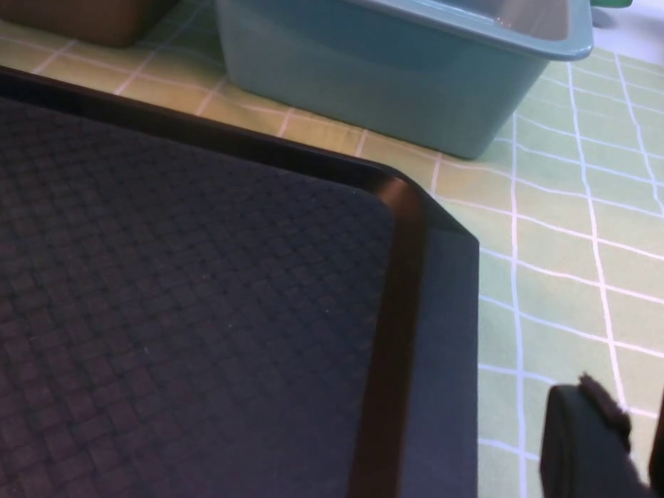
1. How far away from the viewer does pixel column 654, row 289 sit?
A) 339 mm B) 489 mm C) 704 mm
A) 339 mm
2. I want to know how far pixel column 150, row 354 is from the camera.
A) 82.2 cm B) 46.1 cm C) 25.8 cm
C) 25.8 cm
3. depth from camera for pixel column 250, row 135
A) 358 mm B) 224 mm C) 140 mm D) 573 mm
A) 358 mm
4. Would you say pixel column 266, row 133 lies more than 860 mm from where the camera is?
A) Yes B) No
B) No
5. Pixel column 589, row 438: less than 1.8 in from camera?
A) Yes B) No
B) No
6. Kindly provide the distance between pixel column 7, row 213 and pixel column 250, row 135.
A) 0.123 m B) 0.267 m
A) 0.123 m
